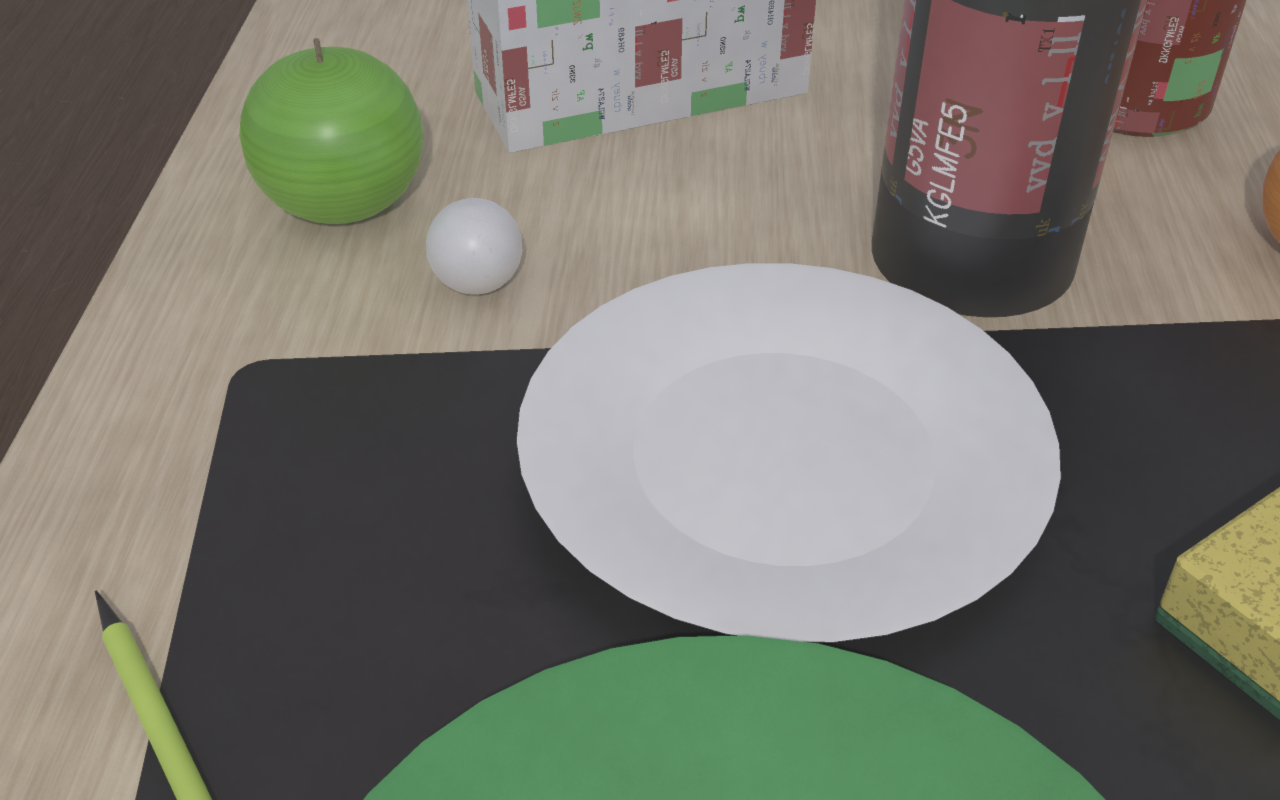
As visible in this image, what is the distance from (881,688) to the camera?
42.3cm

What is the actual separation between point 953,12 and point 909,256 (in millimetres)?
110

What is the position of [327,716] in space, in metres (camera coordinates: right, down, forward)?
(-0.097, 0.098, 0.442)

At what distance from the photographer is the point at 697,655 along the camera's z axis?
43.1 cm

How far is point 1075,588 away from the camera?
18.88 inches

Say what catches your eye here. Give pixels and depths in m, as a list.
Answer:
- ball [474, 246]: 0.570 m

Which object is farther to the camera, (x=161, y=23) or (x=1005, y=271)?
(x=161, y=23)

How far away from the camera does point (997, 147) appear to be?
53.3 centimetres

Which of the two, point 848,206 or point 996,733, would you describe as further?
point 848,206

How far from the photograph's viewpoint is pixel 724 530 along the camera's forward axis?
0.49 m

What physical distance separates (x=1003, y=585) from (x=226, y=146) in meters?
0.42

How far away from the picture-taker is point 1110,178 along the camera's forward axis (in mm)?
662

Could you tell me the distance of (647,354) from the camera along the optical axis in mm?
553

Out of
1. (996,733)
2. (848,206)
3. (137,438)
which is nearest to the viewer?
(996,733)

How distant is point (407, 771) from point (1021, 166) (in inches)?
12.45

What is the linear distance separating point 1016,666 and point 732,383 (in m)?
0.16

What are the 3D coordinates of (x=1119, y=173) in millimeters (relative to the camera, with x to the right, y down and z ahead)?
(225, -106, 665)

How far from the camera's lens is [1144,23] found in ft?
2.12
